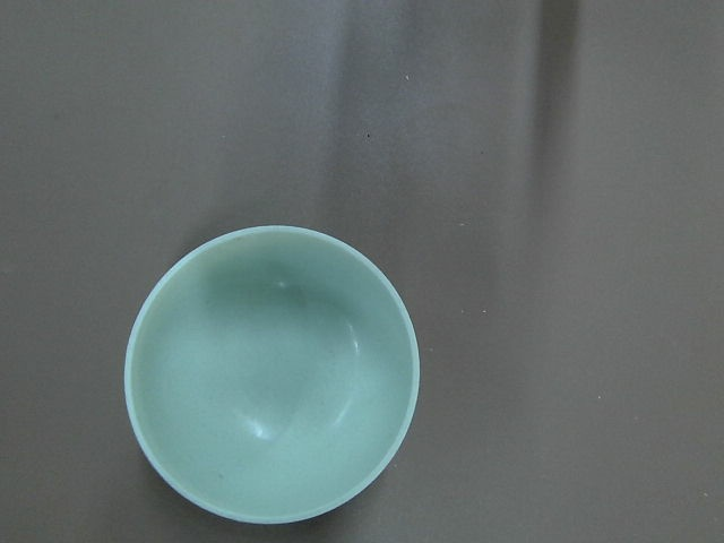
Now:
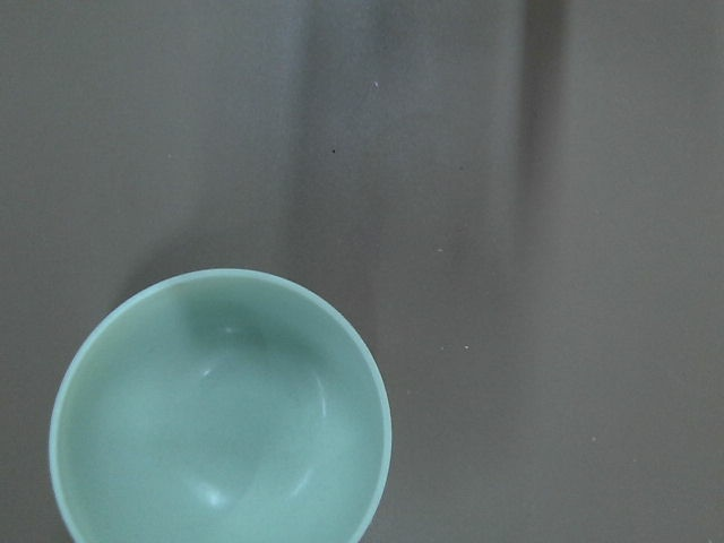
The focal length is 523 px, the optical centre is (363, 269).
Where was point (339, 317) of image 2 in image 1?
[375, 269]
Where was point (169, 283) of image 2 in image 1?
[230, 237]
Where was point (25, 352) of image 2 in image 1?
[96, 303]
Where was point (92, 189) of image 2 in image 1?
[158, 163]
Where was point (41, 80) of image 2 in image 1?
[116, 69]
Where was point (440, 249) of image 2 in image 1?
[461, 223]
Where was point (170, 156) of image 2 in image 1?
[226, 137]
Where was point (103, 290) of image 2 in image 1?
[165, 251]
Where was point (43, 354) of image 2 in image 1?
[112, 305]
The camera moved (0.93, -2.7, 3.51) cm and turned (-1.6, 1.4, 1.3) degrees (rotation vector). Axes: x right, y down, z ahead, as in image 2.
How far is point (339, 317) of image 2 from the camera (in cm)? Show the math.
Match in image 1: (375, 269)
Lens distortion: small
With the camera's turn undone = (375, 269) rotated by (1.6, -1.4, -1.3) degrees = (362, 254)
Disparity in y = 254 - 317 = -63 px
Pixels from centre = 254 - 269 = -15 px
Depth = (focal length * move down - pixels from centre * move ahead) / disparity = (523 * (-2.7) - (-15) * 3.51) / (-63) = (-1412.1 - (-52.65)) / (-63) = -1359.45 / (-63) = 21.6 cm
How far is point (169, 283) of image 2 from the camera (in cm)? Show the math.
Match in image 1: (230, 237)
Lens distortion: small
With the camera's turn undone = (230, 237) rotated by (1.6, -1.4, -1.3) degrees = (215, 225)
Disparity in y = 225 - 283 = -58 px
Pixels from centre = 225 - 269 = -44 px
Depth = (focal length * move down - pixels from centre * move ahead) / disparity = (523 * (-2.7) - (-44) * 3.51) / (-58) = (-1412.1 - (-154.44)) / (-58) = -1257.66 / (-58) = 21.7 cm
